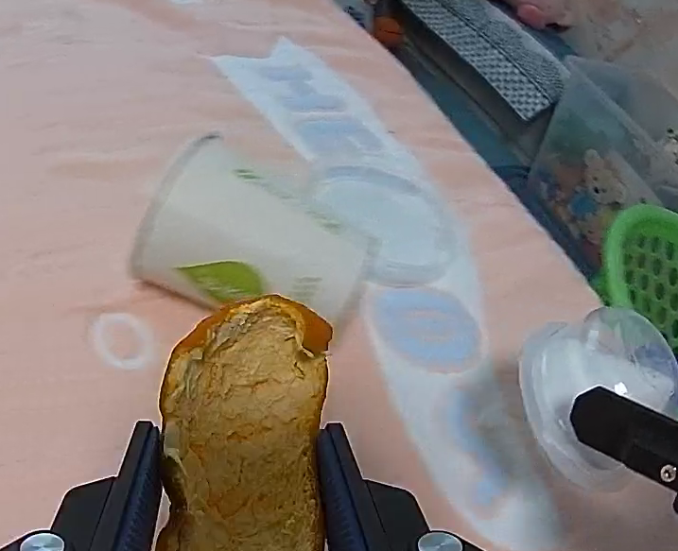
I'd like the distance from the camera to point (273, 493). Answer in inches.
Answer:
About 4.0 inches
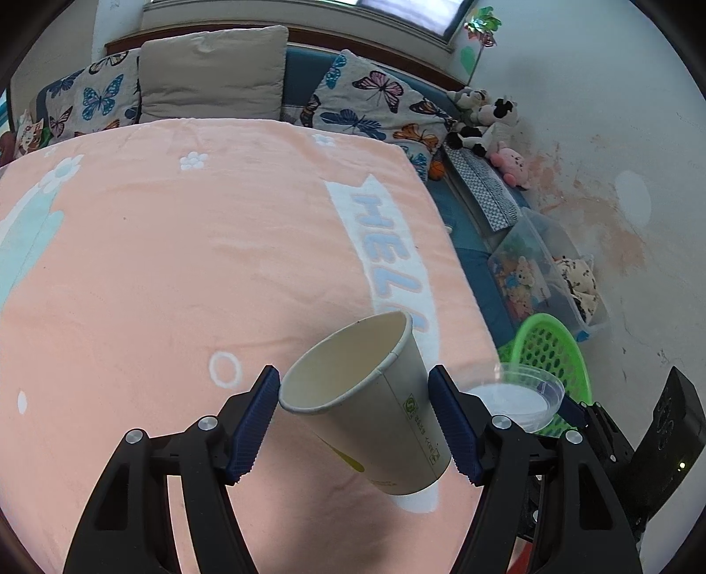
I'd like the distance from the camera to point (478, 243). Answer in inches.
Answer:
About 36.5 inches
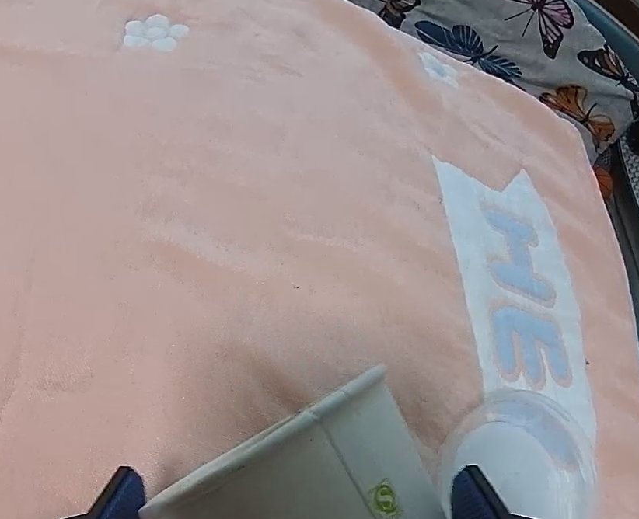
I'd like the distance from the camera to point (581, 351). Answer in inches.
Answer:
About 9.2 inches
